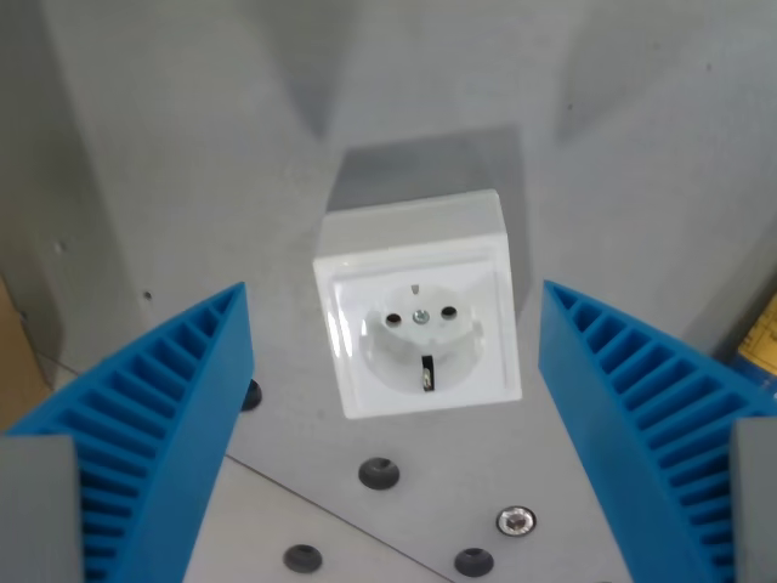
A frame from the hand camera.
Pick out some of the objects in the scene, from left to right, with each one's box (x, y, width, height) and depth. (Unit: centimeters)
brown cardboard box: [0, 278, 51, 153], 28.8 cm
white power socket: [314, 191, 207, 227], 24.5 cm

